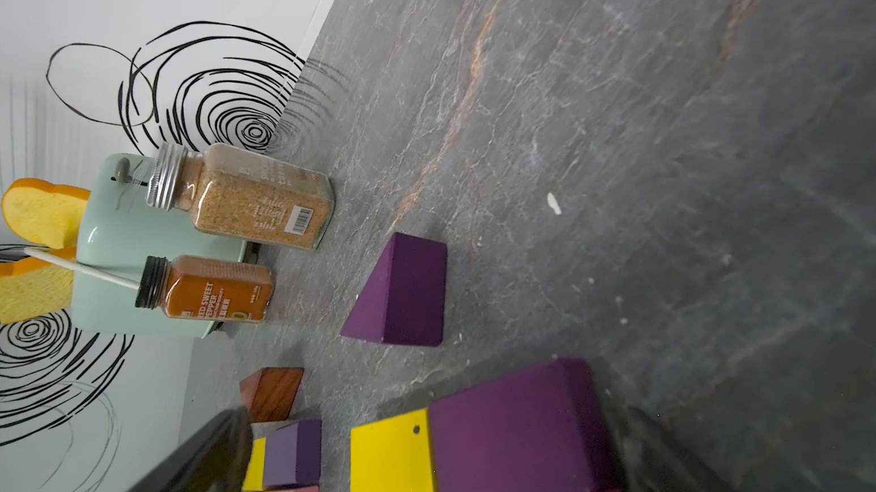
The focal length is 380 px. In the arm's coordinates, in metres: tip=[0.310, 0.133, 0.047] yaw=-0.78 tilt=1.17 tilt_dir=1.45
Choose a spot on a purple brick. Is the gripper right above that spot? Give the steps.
Purple brick: pixel (513, 435)
Going straight down, the gripper lands at: (512, 418)
Error right in the image ≈ 0.000 m
Error up in the image ≈ -0.004 m
Image right, in the arm's axes = (cos(yaw), sin(yaw)) = (cos(-0.78), sin(-0.78)) = (0.711, -0.703)
Image up, in the arm's axes = (-sin(yaw), cos(yaw)) = (0.703, 0.711)
Move = error right × image right + error up × image up = 0.000 × (0.711, -0.703) + (-0.004) × (0.703, 0.711) = (-0.003, -0.003) m
Goal = tip + move = (0.310, 0.133) + (-0.003, -0.003) = (0.307, 0.130) m
Distance to move = √((-0.003)² + (-0.003)²) = 0.004 m
Lined up (within 0.02 m)? 0.004 < 0.02, so yes
